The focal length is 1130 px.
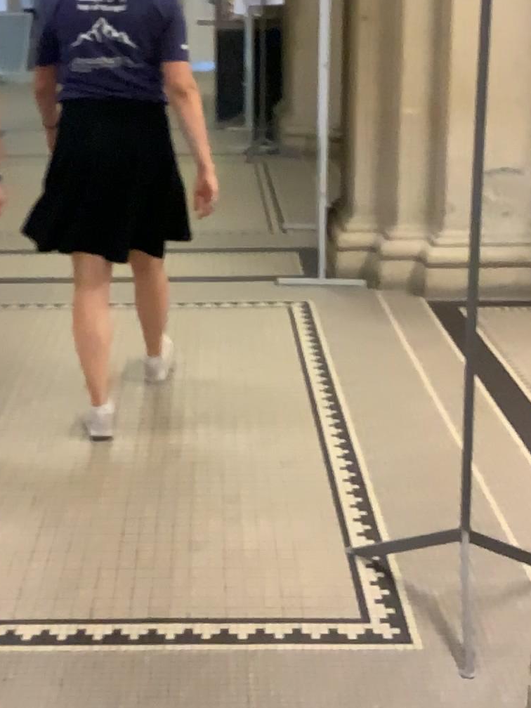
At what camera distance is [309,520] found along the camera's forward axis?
10.1ft

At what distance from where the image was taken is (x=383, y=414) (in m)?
3.79

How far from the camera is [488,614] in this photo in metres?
2.60

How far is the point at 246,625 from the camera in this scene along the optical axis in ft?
8.53

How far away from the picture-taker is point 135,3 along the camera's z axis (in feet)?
10.9

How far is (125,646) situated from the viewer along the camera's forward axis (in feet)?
8.32

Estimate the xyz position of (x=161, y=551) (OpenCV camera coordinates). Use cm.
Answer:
(-26, 49, 291)

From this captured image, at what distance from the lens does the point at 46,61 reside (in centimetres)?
340

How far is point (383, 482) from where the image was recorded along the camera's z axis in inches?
130

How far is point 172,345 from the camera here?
4.49 meters
